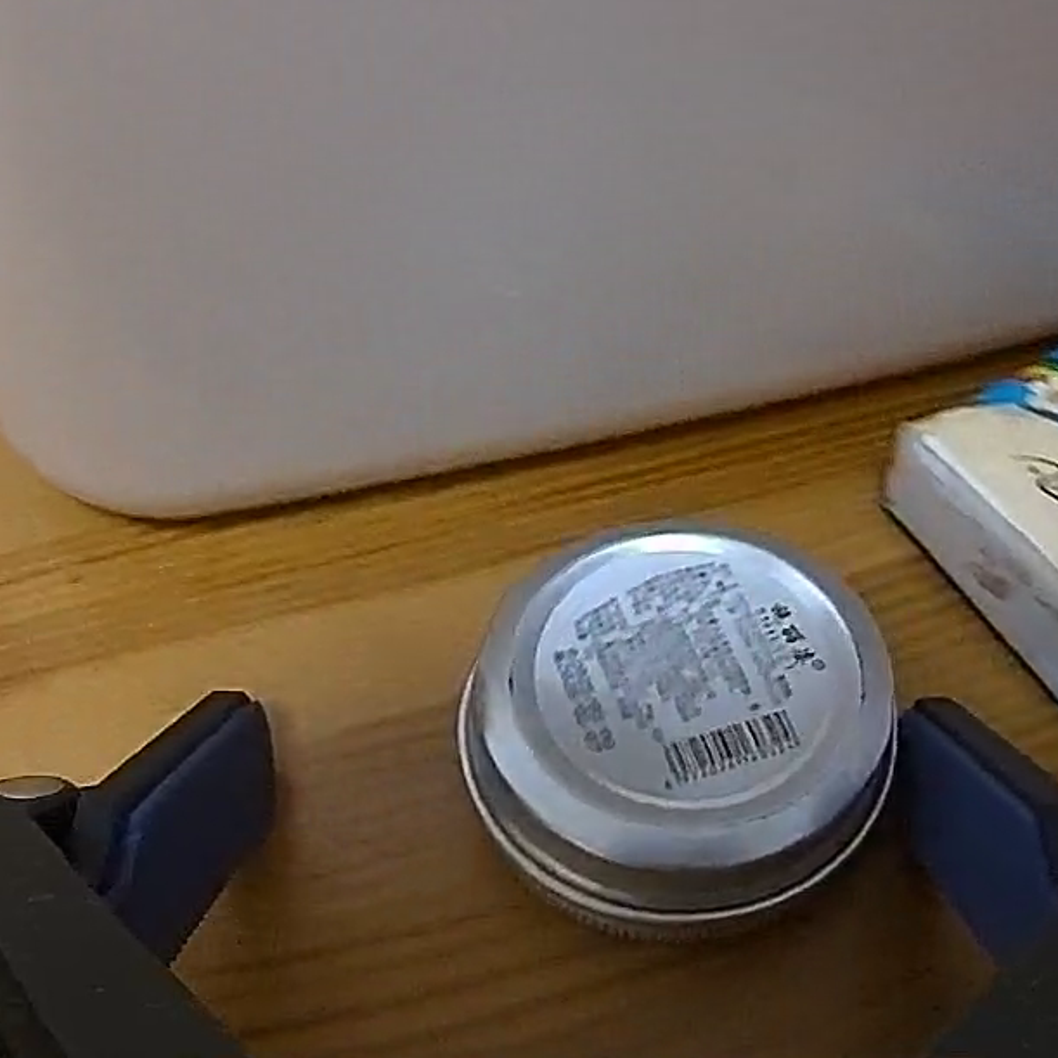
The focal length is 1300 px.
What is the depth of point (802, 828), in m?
0.125
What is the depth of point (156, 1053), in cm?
6.4
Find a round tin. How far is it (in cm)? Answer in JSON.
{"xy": [679, 712], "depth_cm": 13.2}
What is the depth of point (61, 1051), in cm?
6.4
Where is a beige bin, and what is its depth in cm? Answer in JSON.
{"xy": [411, 0], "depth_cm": 12.2}
